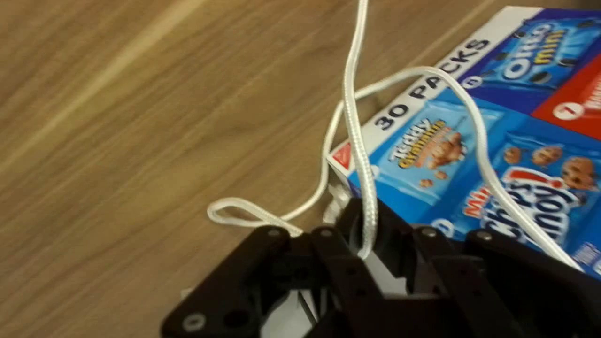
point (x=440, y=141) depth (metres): 0.271
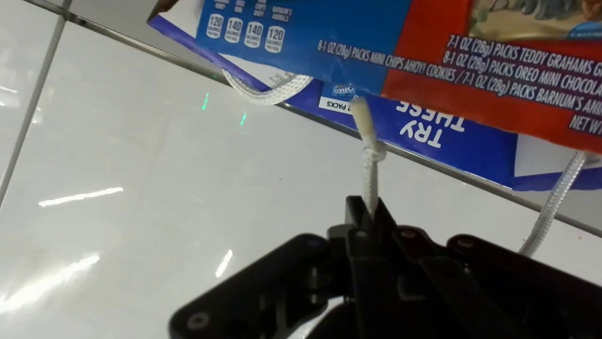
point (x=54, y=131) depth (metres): 0.360
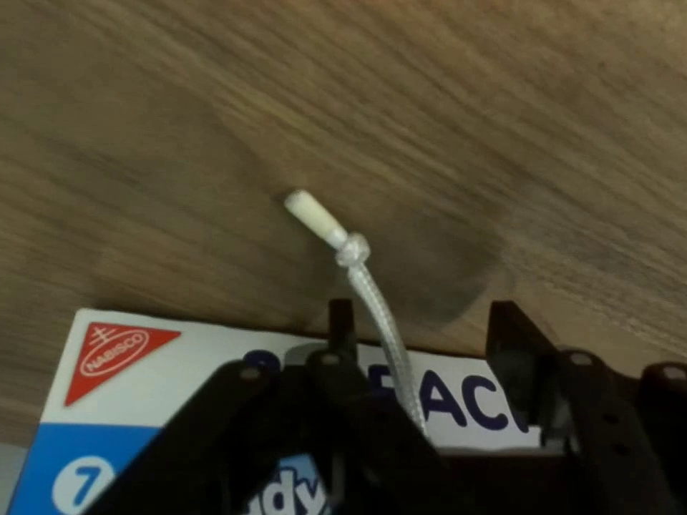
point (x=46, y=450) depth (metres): 0.136
